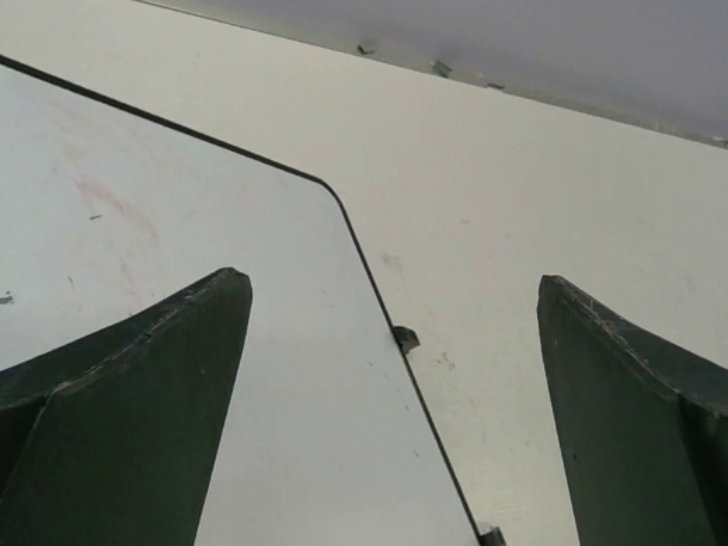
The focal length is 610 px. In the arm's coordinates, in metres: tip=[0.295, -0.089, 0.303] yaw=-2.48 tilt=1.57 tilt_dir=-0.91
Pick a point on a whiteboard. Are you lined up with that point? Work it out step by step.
Whiteboard: at (101, 205)
Where the gripper would land if lowered vertically: (234, 469)
Offset right in the picture ≈ -0.087 m
Offset up in the picture ≈ 0.095 m
Picture right, in the arm's axes = (cos(yaw), sin(yaw)) = (cos(-2.48), sin(-2.48)) = (-0.789, -0.614)
Picture up, in the arm's axes = (-sin(yaw), cos(yaw)) = (0.614, -0.789)
Move = offset right * picture right + offset up * picture up = -0.087 * (-0.789, -0.614) + 0.095 * (0.614, -0.789) = (0.127, -0.022) m
Target = tip + move = (0.295, -0.089) + (0.127, -0.022) = (0.422, -0.111) m
Length of the move = sqrt(0.127^2 + (-0.022)^2) = 0.129 m
Lined up (within 0.02 m)? 0.129 >= 0.02, so no
